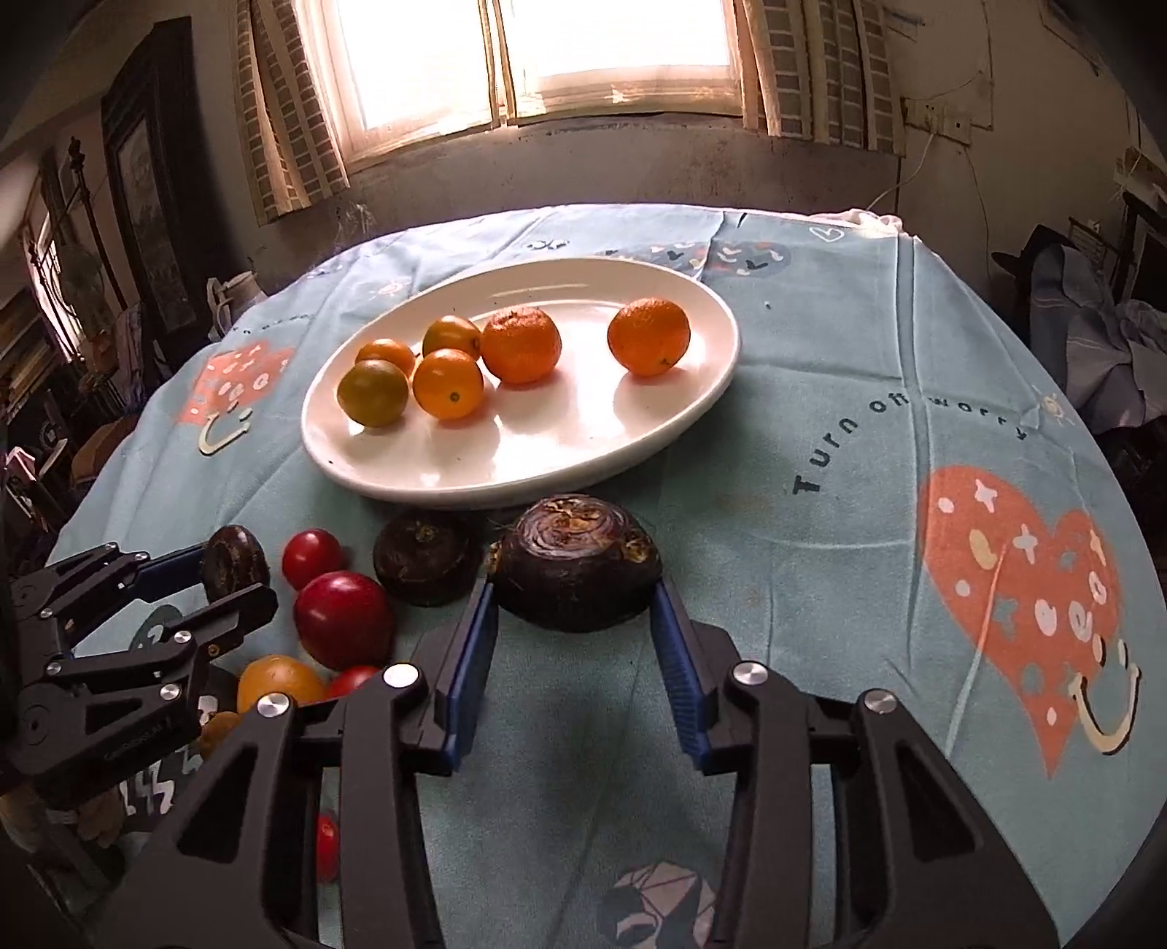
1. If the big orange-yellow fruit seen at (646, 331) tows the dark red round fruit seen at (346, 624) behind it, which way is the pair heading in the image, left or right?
right
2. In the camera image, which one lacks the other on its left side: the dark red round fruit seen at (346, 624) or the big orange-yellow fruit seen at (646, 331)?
the dark red round fruit
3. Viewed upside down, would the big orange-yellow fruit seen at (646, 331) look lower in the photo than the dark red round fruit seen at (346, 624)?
yes
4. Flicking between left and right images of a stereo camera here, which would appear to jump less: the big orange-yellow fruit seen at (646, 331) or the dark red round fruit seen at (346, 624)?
the big orange-yellow fruit
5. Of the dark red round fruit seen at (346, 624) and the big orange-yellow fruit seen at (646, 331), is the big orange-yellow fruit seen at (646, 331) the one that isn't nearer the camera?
yes
